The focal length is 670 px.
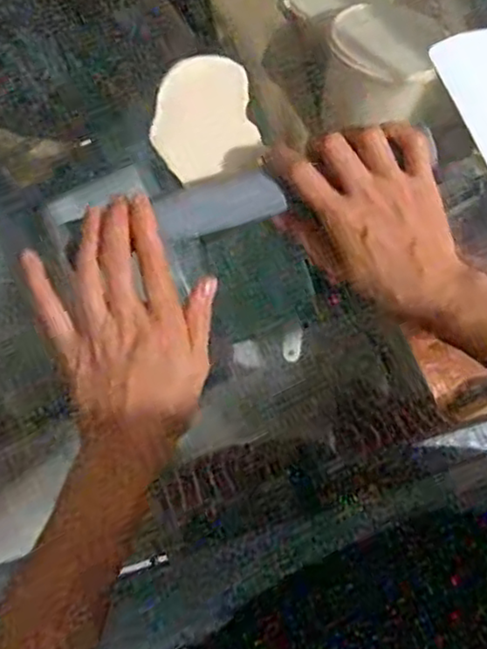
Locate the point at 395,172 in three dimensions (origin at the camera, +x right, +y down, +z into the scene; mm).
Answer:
(103, -102, 434)

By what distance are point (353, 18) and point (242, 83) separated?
480mm

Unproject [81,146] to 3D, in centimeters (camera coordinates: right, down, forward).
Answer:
(-26.0, -28.7, 105.5)

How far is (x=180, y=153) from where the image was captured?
481 mm

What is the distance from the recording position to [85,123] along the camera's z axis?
1052 millimetres

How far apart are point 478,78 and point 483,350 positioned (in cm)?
20.8

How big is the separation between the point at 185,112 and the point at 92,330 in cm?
16.8

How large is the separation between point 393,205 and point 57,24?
764 millimetres

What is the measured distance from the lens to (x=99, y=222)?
43.8 centimetres

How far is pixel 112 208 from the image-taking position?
44.0 centimetres

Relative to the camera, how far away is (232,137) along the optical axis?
47.8cm

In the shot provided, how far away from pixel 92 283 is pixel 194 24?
68.0cm

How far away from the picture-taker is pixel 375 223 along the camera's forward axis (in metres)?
0.43

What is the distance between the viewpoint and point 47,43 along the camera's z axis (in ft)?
3.22

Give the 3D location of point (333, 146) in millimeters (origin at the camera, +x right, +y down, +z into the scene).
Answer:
(60, -119, 429)

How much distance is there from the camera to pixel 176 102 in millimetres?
479

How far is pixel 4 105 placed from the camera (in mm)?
1019
